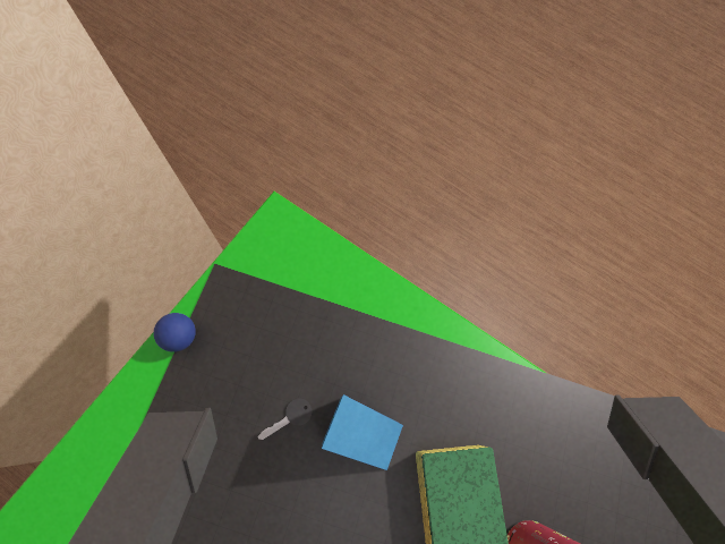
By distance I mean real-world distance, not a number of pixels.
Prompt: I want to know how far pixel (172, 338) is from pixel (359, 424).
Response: 201mm

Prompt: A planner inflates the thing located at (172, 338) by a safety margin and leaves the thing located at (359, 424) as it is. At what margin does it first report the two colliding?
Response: 163mm

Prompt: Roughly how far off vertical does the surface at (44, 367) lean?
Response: 0°

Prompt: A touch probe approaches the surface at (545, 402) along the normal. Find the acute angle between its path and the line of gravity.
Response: 0°

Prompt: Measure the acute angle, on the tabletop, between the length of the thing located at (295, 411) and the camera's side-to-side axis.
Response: 23°

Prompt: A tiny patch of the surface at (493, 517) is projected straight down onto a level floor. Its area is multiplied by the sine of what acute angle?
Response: 90°

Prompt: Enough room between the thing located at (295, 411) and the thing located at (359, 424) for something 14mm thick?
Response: Yes

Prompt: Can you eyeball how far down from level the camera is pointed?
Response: 72°

